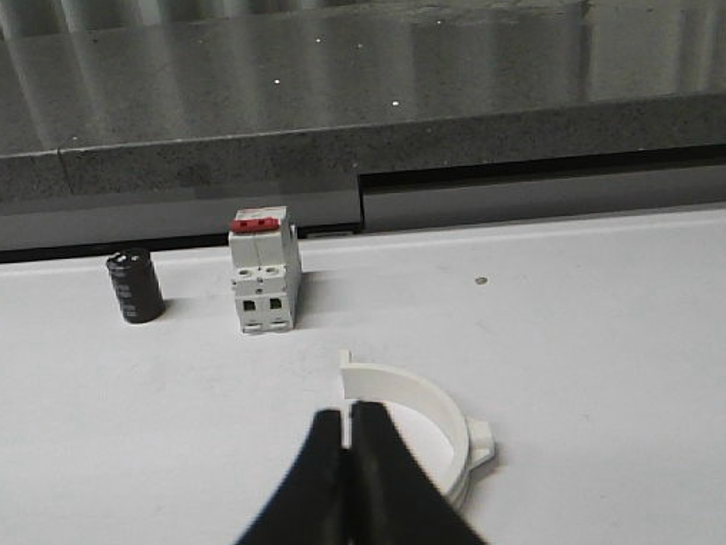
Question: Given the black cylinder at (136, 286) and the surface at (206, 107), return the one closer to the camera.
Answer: The black cylinder at (136, 286).

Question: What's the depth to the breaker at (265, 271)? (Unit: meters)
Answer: ~0.458 m.

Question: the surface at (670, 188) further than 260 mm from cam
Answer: Yes.

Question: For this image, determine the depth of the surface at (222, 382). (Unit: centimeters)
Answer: ~43.0 cm.

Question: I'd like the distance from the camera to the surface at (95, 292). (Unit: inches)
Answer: ~21.4 in.

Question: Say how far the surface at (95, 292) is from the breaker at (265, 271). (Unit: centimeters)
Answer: ~16.8 cm.

